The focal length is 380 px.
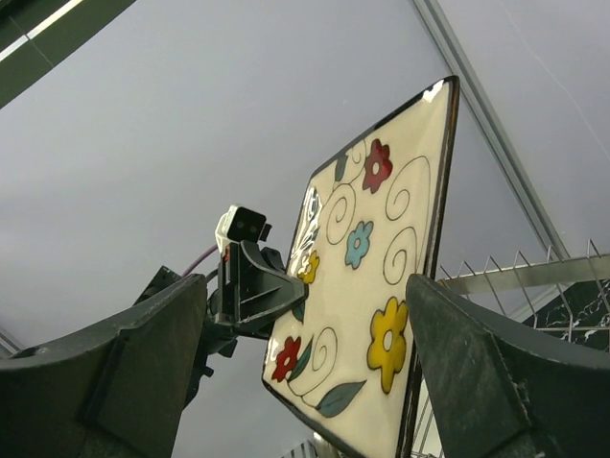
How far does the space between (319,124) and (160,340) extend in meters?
0.670

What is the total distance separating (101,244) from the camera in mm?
732

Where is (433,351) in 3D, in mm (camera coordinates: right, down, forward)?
(40, 38, 116)

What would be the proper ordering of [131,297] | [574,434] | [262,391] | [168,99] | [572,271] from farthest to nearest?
[262,391]
[131,297]
[168,99]
[572,271]
[574,434]

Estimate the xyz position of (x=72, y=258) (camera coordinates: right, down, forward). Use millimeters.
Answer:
(-455, 58, 733)

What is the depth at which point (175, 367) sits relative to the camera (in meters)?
0.115

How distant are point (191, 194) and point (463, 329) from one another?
695 mm

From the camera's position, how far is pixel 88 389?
7.0cm

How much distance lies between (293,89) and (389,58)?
193mm

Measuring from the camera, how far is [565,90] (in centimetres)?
54.6

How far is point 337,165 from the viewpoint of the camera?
33.4cm

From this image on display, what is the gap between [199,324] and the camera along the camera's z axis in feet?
0.461

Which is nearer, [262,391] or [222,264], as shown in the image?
[222,264]

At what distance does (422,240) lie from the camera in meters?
0.188

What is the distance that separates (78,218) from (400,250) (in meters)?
0.706

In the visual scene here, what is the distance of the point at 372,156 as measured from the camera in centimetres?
27.4

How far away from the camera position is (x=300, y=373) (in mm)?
274

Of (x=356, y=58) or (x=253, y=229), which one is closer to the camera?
(x=253, y=229)

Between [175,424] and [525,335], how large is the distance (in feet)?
0.331

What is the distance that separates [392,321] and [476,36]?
63.9 centimetres

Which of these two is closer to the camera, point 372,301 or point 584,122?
point 372,301

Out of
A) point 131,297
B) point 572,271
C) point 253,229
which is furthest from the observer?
point 131,297

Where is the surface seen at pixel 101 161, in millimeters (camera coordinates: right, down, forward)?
(-379, -125, 700)
